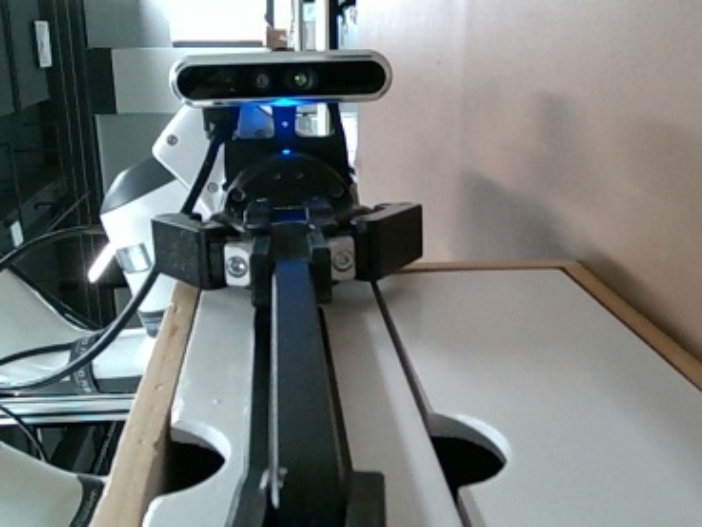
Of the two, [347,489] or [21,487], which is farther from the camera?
[21,487]

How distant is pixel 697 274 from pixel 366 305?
13.5 centimetres

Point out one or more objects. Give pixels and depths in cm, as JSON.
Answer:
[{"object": "handle", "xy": [467, 455], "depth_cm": 23.2}]

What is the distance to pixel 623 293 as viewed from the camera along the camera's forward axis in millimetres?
360

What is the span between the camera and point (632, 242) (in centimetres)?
34.9

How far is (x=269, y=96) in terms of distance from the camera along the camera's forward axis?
351 mm

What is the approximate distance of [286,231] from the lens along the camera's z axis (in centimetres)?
29.5

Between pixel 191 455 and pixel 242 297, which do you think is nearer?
pixel 191 455

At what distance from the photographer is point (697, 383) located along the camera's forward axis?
27.5 cm

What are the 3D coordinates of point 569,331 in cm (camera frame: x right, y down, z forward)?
(9.2, 2.9, 30.6)

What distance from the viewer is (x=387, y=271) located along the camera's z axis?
32.2cm

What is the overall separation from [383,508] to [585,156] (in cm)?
30.1

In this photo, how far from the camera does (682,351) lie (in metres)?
0.301

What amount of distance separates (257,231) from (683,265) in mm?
178

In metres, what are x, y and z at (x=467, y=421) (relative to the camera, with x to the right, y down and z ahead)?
(0.037, 0.050, 0.232)

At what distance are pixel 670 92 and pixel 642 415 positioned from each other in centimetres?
14.4

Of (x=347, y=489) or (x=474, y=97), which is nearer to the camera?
(x=347, y=489)

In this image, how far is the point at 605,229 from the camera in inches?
14.79
